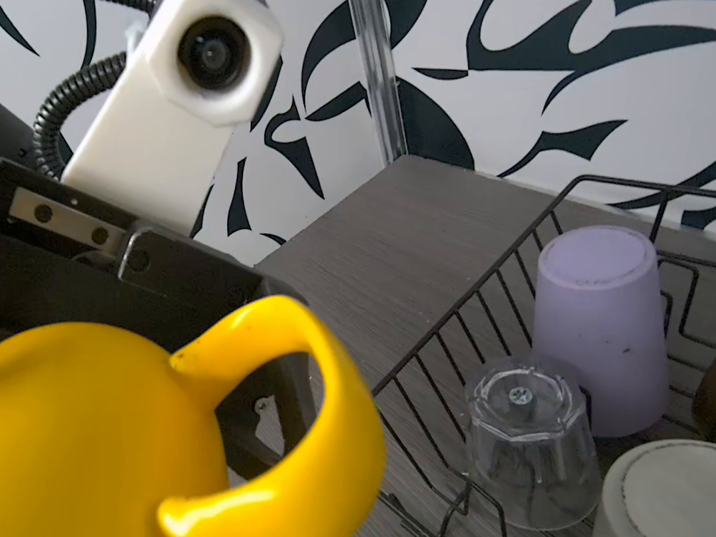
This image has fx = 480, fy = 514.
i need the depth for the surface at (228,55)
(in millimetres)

141 mm

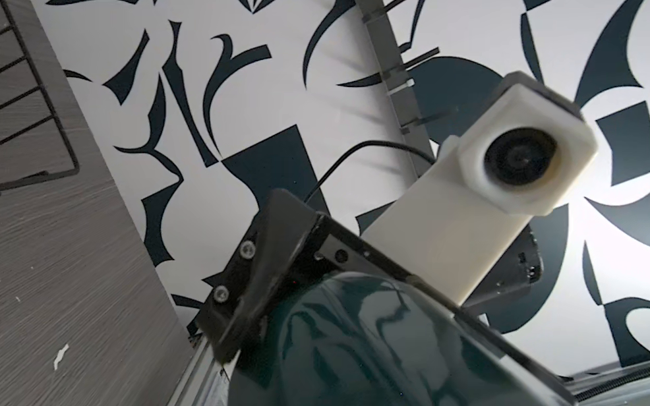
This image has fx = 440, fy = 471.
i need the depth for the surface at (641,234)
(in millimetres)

750 mm

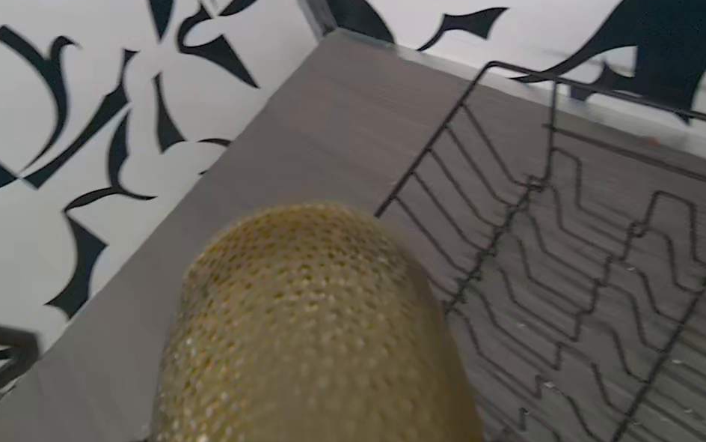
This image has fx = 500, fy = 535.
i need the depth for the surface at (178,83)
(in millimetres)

710 mm

